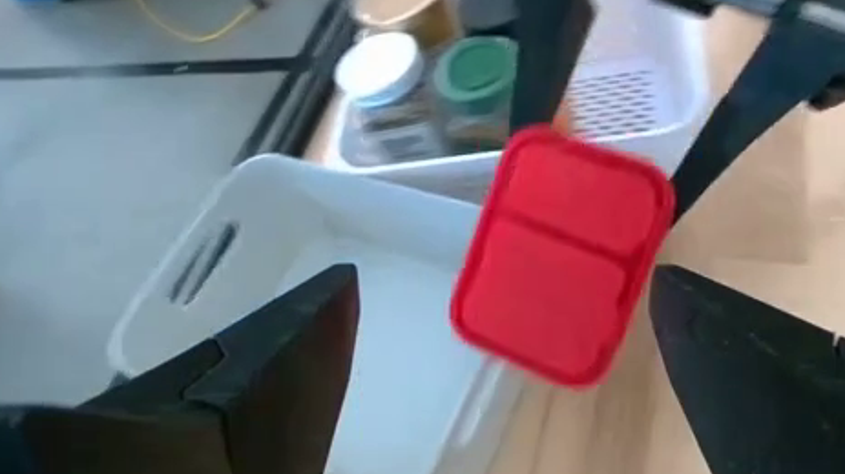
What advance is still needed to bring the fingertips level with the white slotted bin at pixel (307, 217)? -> 0.258 m
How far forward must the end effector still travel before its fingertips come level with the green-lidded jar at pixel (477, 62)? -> 0.194 m
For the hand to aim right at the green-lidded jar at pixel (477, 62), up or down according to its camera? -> Up
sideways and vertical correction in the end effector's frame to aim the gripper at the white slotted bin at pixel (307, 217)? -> 0.107 m left / 0.091 m down
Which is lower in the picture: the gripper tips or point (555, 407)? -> Point (555, 407)
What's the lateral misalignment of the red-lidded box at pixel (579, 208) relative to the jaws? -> 0.022 m right
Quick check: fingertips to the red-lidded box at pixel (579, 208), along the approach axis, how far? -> 0.047 m
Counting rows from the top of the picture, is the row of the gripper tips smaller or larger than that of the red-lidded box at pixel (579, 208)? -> Larger
